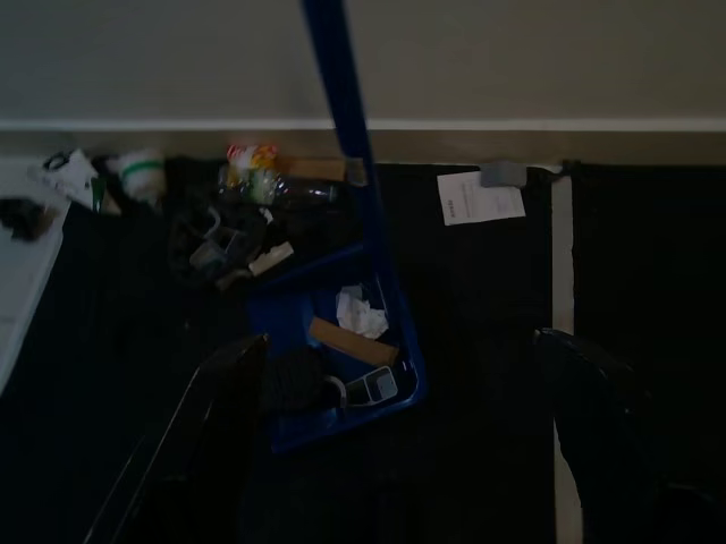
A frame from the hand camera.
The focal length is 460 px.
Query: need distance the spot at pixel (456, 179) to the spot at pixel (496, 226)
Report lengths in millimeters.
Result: 111
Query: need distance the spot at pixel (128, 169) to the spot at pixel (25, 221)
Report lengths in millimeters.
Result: 248
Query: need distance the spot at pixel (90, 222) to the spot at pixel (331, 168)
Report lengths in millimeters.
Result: 480
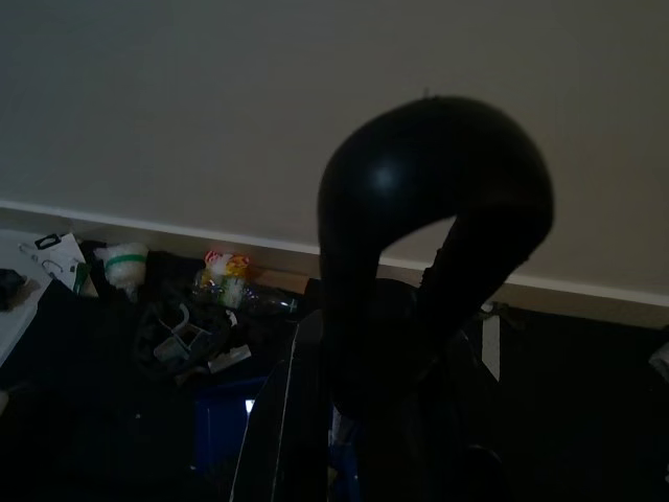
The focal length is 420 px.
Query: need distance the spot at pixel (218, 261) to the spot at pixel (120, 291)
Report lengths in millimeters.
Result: 221
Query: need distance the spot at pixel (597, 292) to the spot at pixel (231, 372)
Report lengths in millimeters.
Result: 679
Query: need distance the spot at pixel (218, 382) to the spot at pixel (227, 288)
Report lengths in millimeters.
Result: 176
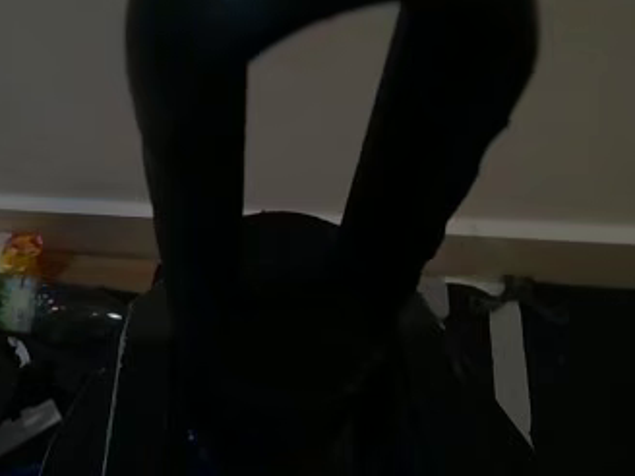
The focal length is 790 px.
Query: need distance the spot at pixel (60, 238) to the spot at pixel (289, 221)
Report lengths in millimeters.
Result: 811
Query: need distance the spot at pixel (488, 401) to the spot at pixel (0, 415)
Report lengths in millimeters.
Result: 770
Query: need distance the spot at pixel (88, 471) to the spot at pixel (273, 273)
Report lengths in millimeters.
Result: 25
